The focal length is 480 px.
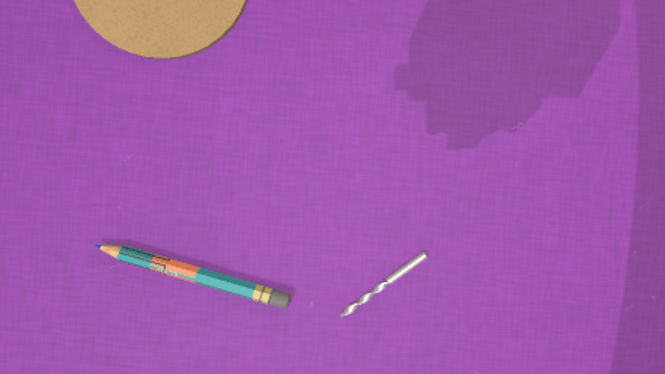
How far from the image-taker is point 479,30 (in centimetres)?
27.5

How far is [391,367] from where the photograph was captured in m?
0.281

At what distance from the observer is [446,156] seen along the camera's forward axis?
277mm

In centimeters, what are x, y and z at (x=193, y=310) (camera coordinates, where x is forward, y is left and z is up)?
(28.9, 7.9, -7.1)

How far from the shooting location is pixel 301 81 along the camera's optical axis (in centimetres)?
28.2

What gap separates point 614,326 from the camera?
27.2 cm

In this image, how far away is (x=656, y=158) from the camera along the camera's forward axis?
269 millimetres

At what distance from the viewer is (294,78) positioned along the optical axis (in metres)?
0.283

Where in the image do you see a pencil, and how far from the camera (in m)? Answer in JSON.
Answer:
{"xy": [197, 275], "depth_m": 0.279}

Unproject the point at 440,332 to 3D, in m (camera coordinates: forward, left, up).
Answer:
(0.279, -0.065, -0.087)

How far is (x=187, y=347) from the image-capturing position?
0.289 m
